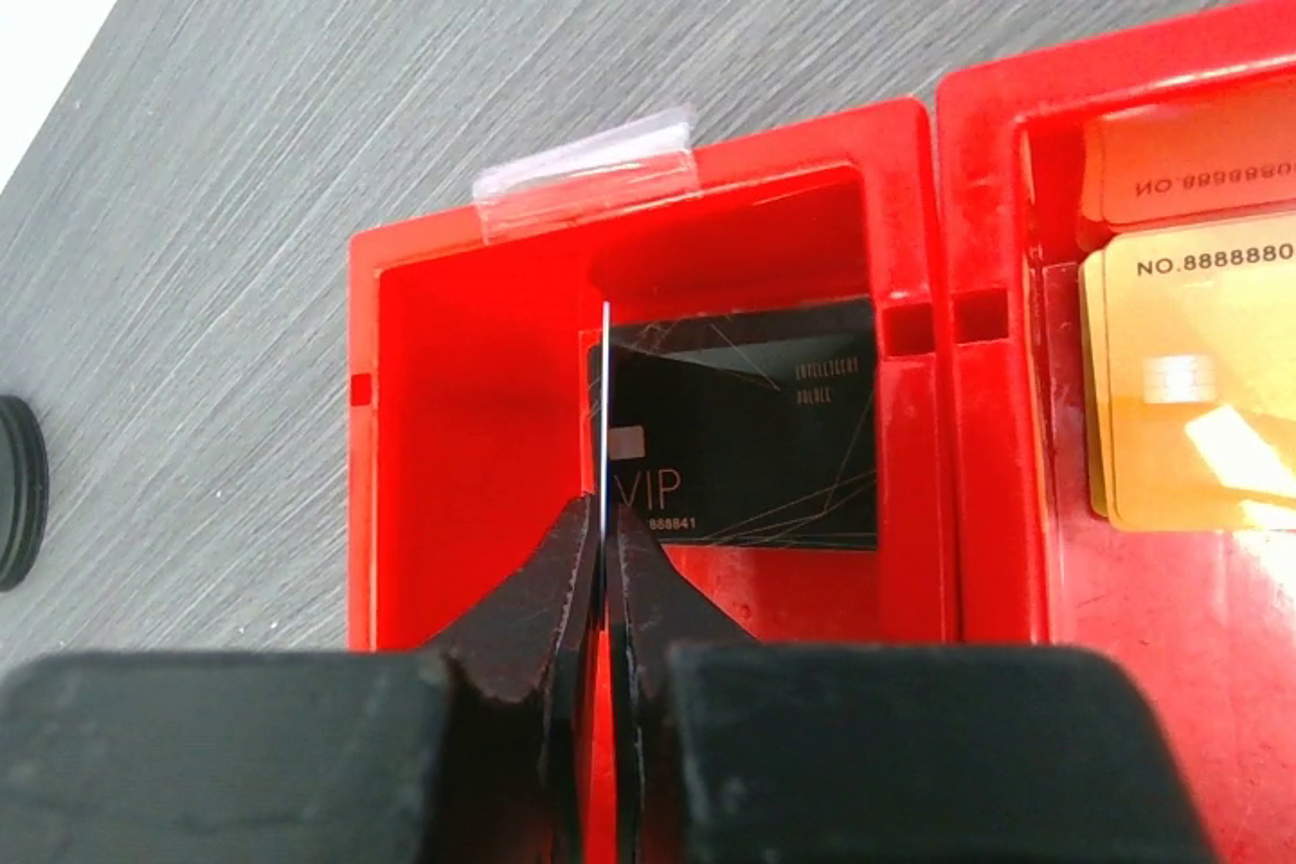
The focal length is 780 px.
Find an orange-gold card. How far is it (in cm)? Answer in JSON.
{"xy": [1228, 305], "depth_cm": 13.7}
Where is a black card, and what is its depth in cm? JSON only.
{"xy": [740, 387], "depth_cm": 19.1}
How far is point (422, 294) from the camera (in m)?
0.17
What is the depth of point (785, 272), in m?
0.17
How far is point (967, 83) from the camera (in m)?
0.10
